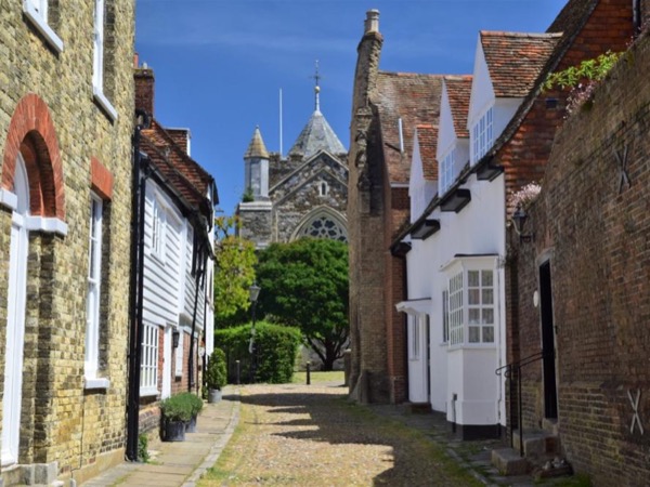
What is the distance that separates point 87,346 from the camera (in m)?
11.8

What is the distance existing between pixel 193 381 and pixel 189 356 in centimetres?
192

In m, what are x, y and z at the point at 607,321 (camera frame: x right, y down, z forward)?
(2.98, 0.83, 10.19)

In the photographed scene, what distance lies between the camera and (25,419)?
367 inches

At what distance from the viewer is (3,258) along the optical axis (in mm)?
8086

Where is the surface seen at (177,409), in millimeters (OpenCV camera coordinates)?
(-2638, 2966, 17203)

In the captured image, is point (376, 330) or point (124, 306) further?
point (376, 330)

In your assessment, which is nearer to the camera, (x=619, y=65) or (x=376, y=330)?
(x=619, y=65)

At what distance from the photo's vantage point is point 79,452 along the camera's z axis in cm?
1075

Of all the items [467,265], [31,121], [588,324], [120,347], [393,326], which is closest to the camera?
[31,121]

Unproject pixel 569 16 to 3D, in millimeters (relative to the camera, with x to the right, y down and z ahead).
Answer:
(5363, -4982, 21172)

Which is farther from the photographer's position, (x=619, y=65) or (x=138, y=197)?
(x=138, y=197)

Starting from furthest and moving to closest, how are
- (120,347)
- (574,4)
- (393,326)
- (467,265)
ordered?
1. (393,326)
2. (574,4)
3. (467,265)
4. (120,347)

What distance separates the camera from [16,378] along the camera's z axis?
30.2ft

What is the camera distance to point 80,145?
35.0 feet

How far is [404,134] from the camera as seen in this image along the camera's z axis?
30984 mm

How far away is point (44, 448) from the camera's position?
9.38m

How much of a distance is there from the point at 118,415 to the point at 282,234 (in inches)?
2371

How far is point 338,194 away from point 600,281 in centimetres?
6231

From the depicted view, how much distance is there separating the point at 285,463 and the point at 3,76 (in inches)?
331

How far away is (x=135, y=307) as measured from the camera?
1405 centimetres

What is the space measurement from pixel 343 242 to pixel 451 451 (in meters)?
54.4

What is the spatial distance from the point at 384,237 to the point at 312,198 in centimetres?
4278
